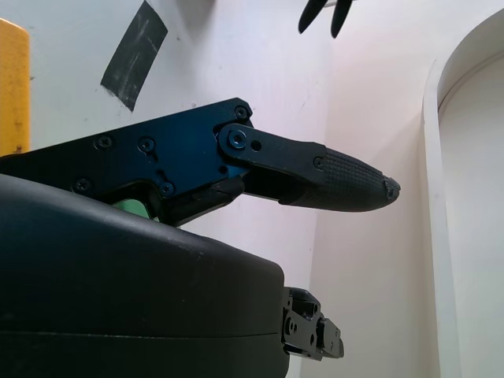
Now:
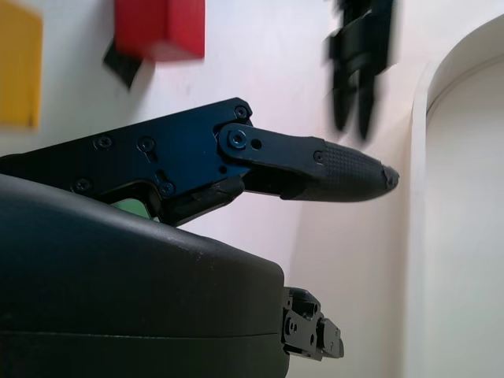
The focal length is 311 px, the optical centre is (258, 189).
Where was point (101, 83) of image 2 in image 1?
[100, 103]
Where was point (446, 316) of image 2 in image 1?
[479, 324]
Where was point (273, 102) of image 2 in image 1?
[280, 112]
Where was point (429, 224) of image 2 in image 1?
[451, 227]
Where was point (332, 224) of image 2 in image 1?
[349, 232]
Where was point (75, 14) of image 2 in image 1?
[68, 32]
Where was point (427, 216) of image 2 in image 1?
[448, 218]
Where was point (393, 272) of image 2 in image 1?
[418, 280]
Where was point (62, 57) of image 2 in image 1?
[56, 77]
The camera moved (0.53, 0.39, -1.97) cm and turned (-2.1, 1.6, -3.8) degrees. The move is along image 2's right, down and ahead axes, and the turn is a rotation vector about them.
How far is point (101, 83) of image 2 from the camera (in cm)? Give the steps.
Match in image 1: (100, 103)
Lens distortion: small
With the camera's turn undone = (100, 103) rotated by (2.1, -1.6, 3.8) degrees = (94, 78)
Disparity in x = 94 - 101 = -7 px, too small to triangulate
Estimated depth ≈ 22.2 cm
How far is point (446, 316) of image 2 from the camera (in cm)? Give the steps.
Match in image 1: (479, 324)
Lens distortion: small
With the camera's turn undone = (479, 324) rotated by (2.1, -1.6, 3.8) degrees = (454, 322)
Disparity in x = 454 - 446 = 8 px, too small to triangulate
Estimated depth ≈ 60.7 cm
